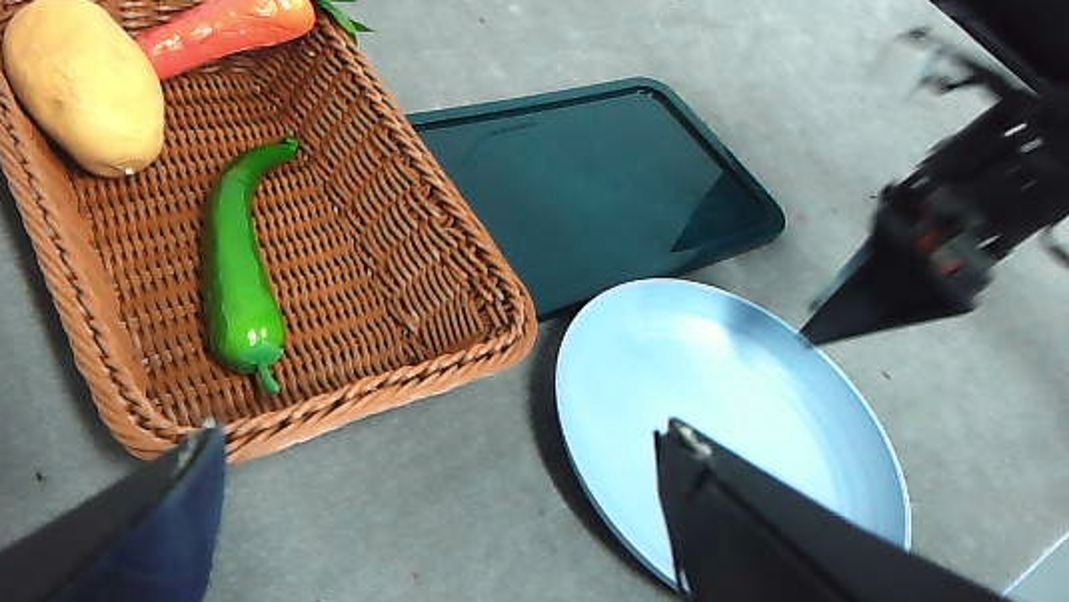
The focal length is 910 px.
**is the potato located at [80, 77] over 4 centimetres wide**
Yes

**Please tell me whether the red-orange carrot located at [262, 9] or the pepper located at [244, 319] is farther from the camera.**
The red-orange carrot

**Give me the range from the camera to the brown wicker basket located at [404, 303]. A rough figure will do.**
46 centimetres

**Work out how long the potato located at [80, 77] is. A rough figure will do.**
9 centimetres

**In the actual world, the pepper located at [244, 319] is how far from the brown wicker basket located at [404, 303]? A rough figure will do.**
9 centimetres

